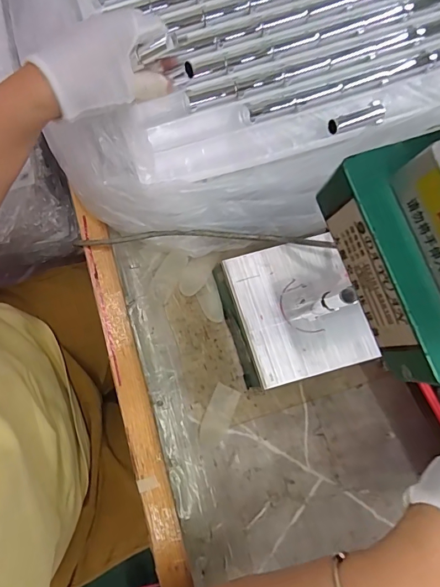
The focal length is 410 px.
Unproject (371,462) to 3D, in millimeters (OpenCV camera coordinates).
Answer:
(133, 158, 433)

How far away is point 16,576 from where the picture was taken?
0.215 m

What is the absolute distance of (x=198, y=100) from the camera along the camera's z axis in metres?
0.392

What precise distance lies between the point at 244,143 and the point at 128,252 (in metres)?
0.157

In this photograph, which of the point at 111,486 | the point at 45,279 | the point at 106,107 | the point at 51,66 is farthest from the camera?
the point at 45,279

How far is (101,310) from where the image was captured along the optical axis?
0.383 metres

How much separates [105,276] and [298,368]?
0.648ft

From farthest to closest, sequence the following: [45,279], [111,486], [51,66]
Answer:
[45,279] > [111,486] > [51,66]

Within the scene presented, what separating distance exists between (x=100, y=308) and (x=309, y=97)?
292mm

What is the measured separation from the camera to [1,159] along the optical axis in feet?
1.015

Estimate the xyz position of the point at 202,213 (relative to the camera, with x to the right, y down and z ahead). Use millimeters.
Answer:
(-23, -76, 382)

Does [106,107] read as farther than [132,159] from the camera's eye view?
No

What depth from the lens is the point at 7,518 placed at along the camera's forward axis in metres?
0.225

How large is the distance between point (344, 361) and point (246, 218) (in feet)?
0.505

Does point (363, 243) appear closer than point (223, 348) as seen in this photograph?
Yes

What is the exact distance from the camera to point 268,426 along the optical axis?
41.9cm

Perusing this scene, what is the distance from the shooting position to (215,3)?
411 mm

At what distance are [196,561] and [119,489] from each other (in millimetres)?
114

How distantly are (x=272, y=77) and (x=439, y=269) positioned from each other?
0.312 meters

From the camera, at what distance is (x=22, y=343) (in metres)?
0.399

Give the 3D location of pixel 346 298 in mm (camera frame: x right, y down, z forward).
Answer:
(84, 2, 322)

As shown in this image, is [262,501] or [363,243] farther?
[262,501]

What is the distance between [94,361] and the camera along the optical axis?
51.5 centimetres
